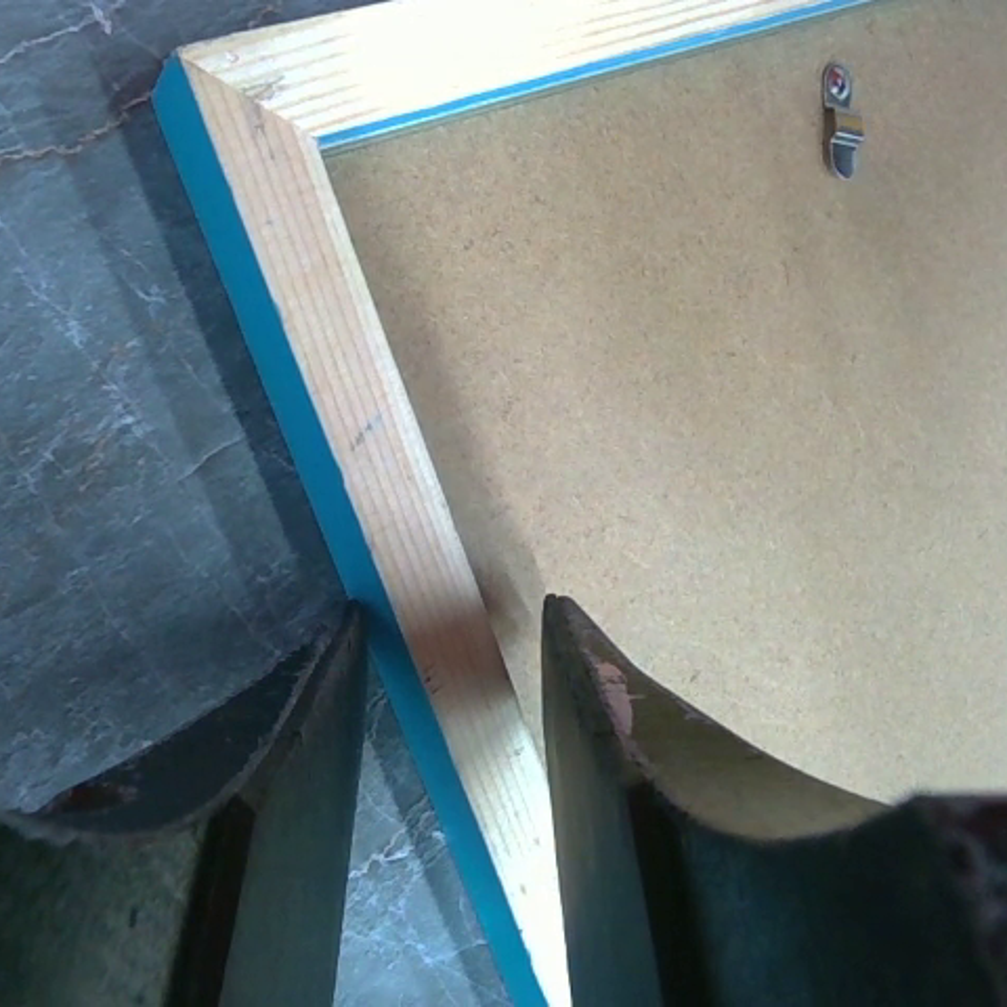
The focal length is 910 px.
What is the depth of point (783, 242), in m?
0.174
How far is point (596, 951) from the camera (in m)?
0.090
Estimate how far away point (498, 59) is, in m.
0.138
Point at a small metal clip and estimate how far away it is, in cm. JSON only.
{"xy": [844, 126], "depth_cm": 17.9}
